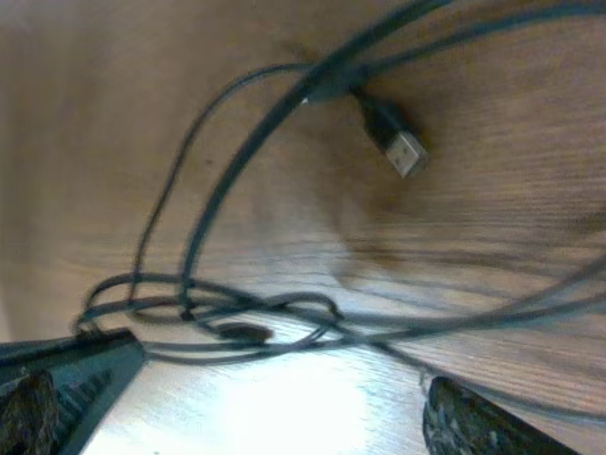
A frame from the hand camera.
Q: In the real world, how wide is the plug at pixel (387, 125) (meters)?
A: 0.016 m
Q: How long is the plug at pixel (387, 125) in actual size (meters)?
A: 0.043 m
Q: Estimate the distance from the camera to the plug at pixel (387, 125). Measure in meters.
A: 0.182 m
